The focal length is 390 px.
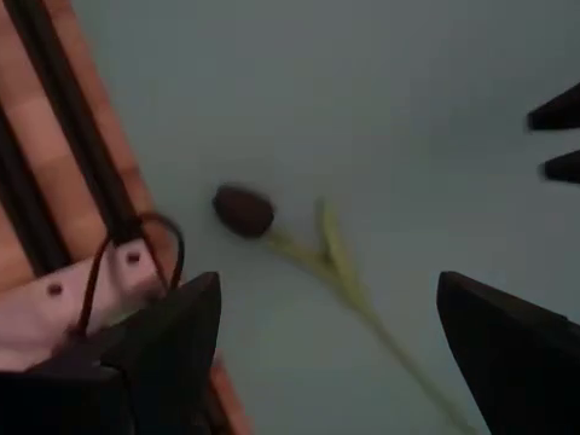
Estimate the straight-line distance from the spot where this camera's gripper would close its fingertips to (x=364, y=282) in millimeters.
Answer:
235

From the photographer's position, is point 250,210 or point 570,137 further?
point 570,137

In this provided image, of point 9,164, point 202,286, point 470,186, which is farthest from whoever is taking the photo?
point 470,186

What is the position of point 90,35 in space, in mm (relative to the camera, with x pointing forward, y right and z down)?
(295, -150, -136)

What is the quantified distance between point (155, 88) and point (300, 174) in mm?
131

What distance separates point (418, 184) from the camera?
0.342m

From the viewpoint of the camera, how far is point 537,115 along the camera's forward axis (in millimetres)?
217

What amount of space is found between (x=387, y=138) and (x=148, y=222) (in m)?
0.209

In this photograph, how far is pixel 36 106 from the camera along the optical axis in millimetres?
290

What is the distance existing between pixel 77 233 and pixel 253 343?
0.527 ft

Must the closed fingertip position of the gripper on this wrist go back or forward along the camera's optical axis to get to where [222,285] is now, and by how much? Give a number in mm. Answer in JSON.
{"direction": "forward", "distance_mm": 206}

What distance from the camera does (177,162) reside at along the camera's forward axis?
308 mm

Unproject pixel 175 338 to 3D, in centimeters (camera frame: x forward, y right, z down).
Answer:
(7.7, -2.3, 2.4)

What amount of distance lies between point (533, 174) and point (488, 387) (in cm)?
34.3

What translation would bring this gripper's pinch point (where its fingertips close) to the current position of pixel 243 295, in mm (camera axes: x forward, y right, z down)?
(209, -50, 43)

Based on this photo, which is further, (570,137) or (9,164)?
(570,137)

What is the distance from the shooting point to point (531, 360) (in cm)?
7.0

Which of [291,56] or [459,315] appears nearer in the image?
[459,315]

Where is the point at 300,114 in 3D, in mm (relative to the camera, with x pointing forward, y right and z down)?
(323, 9, -85)

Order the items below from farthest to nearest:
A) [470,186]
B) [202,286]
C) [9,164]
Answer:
[470,186] → [9,164] → [202,286]

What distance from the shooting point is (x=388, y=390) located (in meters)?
0.341

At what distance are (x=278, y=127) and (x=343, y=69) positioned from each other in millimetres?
75

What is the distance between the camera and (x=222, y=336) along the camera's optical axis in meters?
0.316

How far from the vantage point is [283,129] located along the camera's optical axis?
0.321 metres

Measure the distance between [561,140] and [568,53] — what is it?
0.083 metres

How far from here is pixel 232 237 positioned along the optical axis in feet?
1.035

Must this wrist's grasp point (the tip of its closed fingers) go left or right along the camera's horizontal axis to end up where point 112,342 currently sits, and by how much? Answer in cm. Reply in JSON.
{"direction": "left", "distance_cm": 4.1}
